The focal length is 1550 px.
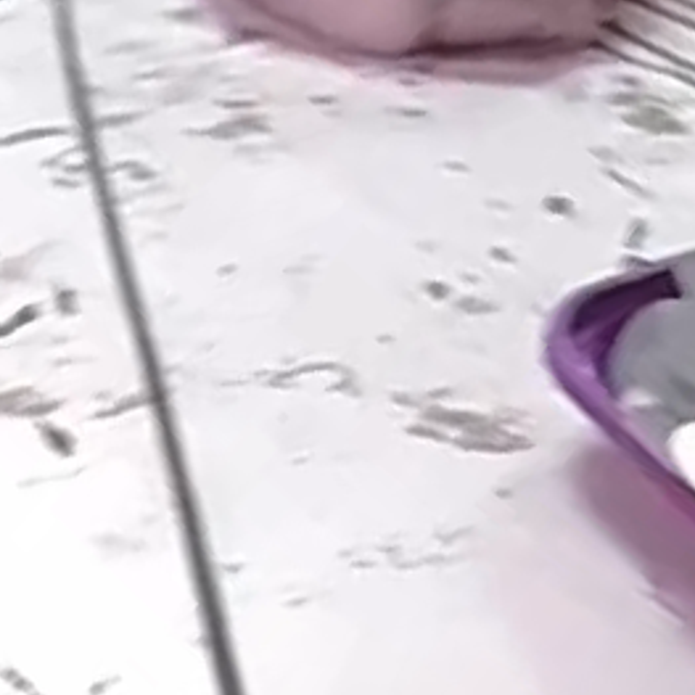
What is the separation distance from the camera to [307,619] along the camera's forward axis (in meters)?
0.455

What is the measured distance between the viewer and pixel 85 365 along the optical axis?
0.532 metres

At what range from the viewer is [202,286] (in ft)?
1.901

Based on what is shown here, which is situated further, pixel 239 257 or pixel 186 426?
pixel 239 257

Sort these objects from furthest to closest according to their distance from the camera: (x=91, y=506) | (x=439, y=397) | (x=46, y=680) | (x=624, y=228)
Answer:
(x=624, y=228), (x=439, y=397), (x=91, y=506), (x=46, y=680)

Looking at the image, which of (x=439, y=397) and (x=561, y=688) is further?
(x=439, y=397)

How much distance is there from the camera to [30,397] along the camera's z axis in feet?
1.697

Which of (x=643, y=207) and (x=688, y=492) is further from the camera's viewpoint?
(x=643, y=207)

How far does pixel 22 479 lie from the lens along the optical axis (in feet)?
1.592

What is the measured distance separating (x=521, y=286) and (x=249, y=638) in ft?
0.681

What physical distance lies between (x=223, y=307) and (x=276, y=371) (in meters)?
0.040

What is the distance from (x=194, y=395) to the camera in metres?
0.528

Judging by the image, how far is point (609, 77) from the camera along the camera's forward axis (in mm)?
748

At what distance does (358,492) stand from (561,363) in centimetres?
7.6

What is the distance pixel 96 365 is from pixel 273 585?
11.3 centimetres

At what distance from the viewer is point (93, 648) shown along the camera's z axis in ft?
1.435

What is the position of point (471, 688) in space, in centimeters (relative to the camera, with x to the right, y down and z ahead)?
(3.5, 9.6, 44.3)

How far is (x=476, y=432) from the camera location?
1.739 ft

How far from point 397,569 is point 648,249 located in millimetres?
220

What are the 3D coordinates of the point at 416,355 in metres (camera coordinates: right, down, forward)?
(0.024, 0.003, 0.560)

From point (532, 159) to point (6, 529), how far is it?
11.95 inches

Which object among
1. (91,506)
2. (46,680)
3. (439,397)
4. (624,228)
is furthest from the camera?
(624,228)

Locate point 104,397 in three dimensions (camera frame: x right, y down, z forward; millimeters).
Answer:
(-82, 17, 521)
